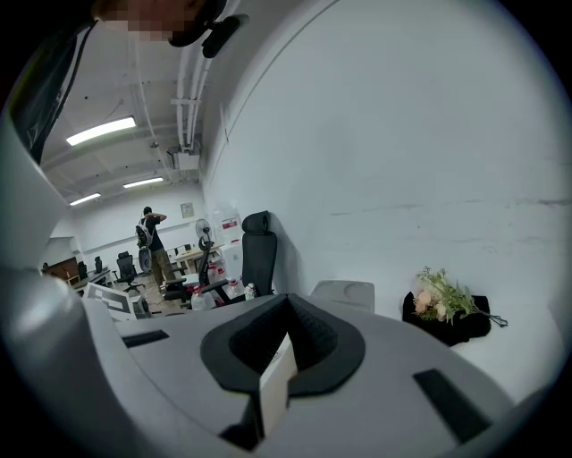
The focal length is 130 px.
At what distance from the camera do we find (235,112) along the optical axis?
1.13 metres

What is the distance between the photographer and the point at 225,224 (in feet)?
4.94

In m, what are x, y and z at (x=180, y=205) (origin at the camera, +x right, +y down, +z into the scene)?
(-3.840, -0.792, 4.051)

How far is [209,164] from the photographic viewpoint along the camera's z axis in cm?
247.0

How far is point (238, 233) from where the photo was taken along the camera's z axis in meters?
1.60

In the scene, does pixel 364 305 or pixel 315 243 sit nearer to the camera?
pixel 364 305

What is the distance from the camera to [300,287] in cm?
89.5

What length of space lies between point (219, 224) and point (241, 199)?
42.4 cm

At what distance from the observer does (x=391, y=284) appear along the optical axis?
417 millimetres

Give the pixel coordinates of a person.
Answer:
[156,241]

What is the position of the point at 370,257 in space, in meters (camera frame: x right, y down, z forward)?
(0.325, 0.117, 0.475)

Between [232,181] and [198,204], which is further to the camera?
[198,204]

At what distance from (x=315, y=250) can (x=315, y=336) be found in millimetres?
667

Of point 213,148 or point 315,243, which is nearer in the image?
point 315,243

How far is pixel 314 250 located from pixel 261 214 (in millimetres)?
484

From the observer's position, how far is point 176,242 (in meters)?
3.94

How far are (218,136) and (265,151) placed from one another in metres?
1.48

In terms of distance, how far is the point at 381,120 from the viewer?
0.32m
